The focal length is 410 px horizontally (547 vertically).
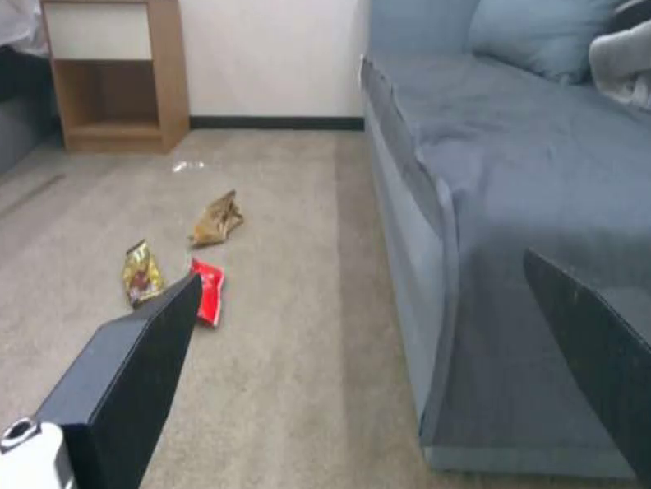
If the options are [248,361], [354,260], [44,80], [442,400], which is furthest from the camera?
[44,80]

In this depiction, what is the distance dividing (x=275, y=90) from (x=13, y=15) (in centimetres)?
96.6

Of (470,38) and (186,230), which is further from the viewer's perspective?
(470,38)

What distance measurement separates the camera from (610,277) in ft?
1.255

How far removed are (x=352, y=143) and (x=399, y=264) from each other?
1161 millimetres

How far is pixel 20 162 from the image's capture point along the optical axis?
1.521 meters

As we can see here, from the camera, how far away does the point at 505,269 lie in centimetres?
38.1

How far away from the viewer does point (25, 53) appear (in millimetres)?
1478

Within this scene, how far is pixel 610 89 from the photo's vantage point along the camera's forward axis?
2.749ft

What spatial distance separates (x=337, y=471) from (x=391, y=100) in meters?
0.523

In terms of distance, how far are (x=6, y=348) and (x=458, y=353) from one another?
0.793 m

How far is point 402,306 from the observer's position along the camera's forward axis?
625 mm

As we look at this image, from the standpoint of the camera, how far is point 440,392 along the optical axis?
1.344ft

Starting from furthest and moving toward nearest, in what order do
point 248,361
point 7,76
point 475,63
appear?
point 7,76 > point 475,63 > point 248,361

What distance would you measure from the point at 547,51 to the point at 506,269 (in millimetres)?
867

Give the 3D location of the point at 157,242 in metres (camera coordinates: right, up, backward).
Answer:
(-0.439, 0.005, -1.063)

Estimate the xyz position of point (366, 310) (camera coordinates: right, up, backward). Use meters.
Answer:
(0.085, -0.102, -0.842)

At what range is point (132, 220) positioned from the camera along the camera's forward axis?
115.7 centimetres

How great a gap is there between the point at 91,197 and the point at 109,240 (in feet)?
0.944

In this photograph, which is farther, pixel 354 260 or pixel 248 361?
pixel 354 260

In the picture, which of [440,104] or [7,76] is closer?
[440,104]

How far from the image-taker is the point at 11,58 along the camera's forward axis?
1421mm

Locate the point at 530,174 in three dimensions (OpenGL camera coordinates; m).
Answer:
(0.231, 0.059, -0.449)
